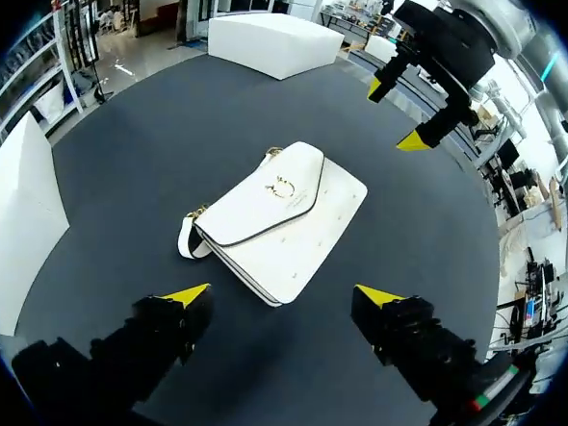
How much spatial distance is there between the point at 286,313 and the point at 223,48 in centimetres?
71.9

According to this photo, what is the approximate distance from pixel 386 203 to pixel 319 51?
1.746ft

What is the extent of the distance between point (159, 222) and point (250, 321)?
0.598ft

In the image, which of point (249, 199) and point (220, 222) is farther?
point (249, 199)

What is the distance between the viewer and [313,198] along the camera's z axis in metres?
0.249

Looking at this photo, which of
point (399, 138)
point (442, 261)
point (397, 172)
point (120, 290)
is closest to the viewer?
point (120, 290)

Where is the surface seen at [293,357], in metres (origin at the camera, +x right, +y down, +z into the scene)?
(0.012, 0.183, 0.211)

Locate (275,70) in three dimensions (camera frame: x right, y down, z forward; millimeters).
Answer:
(-21, -393, 462)

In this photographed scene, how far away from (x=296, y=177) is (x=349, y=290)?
17.8 cm

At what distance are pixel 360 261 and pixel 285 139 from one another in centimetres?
25.5

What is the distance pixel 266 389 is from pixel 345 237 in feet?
0.824

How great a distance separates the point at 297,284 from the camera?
7.78 inches

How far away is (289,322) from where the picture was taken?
23.2 centimetres

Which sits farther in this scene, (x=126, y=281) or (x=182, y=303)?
(x=126, y=281)

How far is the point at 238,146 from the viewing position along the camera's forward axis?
0.339 m

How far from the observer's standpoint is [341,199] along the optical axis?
26.4 centimetres

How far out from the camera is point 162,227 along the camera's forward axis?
0.808ft

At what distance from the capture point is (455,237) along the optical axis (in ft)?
1.265

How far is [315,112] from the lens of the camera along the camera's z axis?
44.3cm

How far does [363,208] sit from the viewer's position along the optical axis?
341mm

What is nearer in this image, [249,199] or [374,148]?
[249,199]

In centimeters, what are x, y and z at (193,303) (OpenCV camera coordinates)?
(-4.3, 4.3, 8.4)

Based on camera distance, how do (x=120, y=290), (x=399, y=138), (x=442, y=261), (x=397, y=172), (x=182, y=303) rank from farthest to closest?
1. (x=399, y=138)
2. (x=397, y=172)
3. (x=442, y=261)
4. (x=120, y=290)
5. (x=182, y=303)
